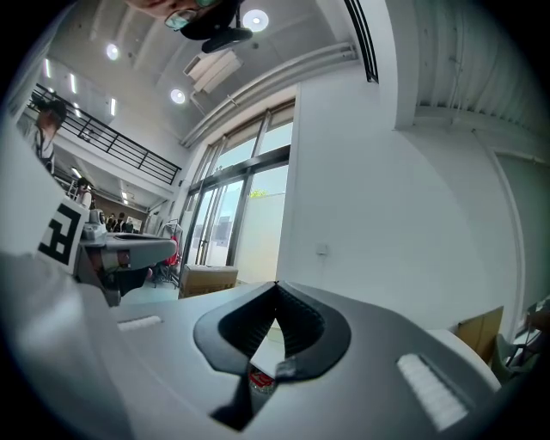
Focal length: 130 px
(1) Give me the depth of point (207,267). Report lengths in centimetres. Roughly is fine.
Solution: ~88 centimetres
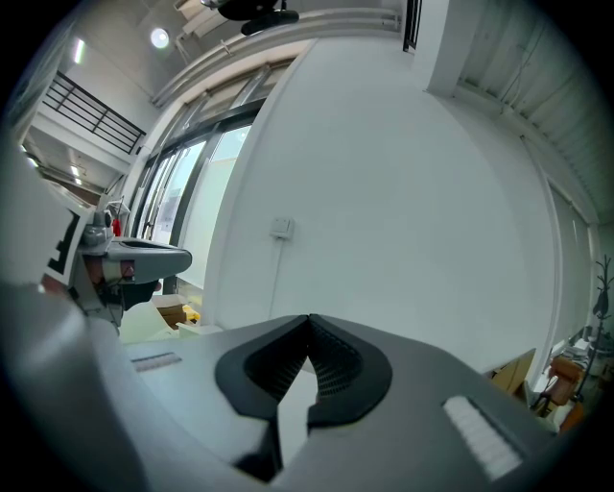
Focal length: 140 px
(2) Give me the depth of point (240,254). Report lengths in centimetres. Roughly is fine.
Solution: ~61 centimetres
